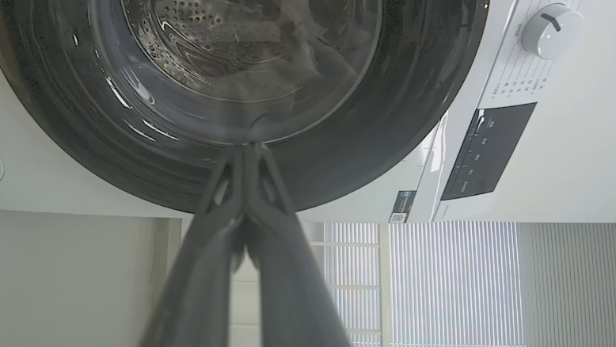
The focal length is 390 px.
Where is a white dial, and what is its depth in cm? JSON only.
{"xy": [549, 31], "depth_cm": 40.4}
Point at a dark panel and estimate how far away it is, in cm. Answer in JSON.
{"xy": [489, 147], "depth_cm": 51.2}
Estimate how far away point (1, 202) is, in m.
0.601
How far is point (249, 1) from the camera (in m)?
0.440
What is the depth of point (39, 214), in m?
0.891
